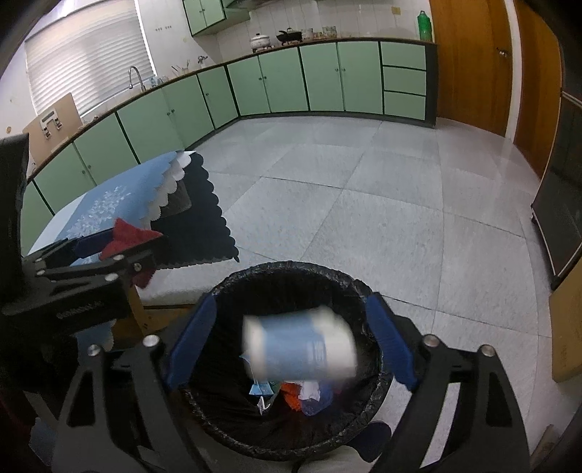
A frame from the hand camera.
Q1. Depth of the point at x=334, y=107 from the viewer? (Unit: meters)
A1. 1.765

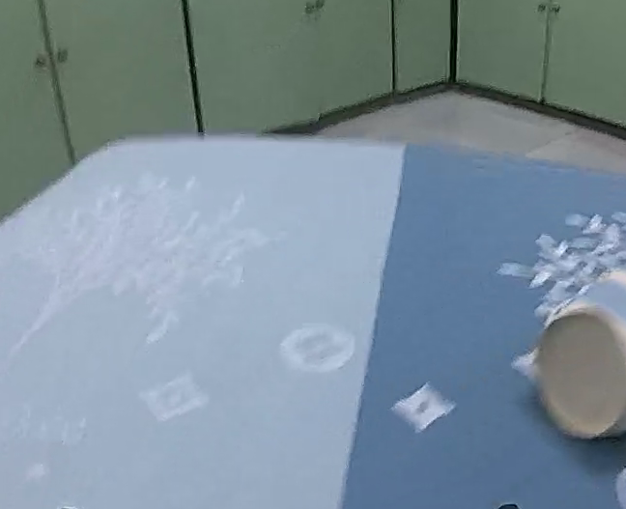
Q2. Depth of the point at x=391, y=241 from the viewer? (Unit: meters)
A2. 0.345

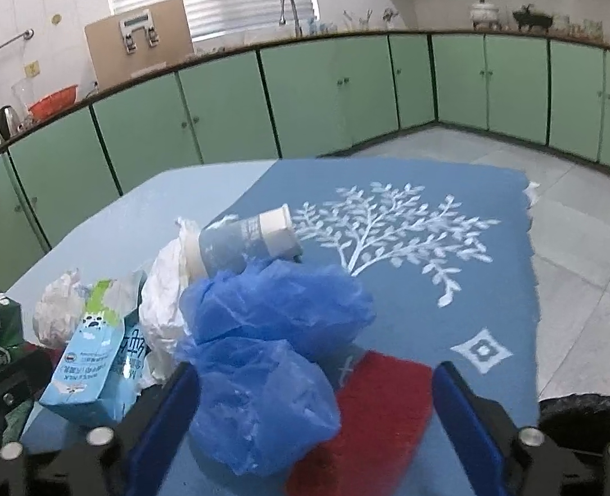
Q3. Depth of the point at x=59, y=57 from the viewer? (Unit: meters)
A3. 1.383

